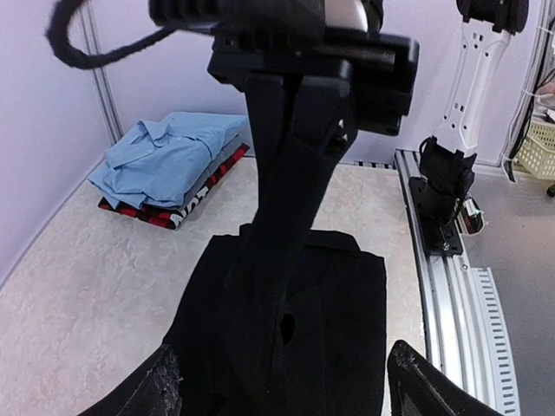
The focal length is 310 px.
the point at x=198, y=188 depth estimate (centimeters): 52.9
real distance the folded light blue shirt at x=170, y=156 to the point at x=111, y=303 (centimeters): 27.2
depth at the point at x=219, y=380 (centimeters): 30.5
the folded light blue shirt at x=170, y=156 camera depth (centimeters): 52.1
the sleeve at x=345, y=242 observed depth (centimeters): 44.7
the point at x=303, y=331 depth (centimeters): 35.1
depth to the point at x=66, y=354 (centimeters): 32.1
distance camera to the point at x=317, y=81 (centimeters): 11.6
